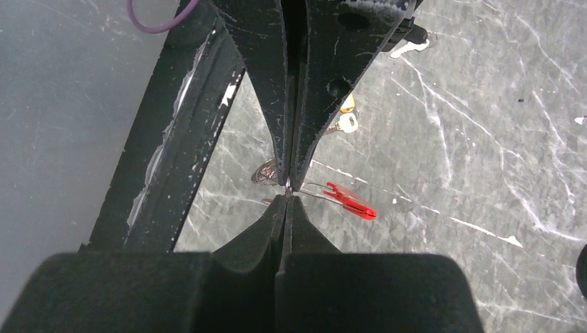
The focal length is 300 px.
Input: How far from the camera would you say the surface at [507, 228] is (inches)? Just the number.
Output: 15.5
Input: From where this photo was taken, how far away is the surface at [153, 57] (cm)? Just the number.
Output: 41.8
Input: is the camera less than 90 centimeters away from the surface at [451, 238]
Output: yes
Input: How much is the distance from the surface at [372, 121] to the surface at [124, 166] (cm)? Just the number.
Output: 35.1
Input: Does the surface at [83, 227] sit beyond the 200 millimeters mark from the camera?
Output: yes
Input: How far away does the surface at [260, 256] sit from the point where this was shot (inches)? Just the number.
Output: 3.0
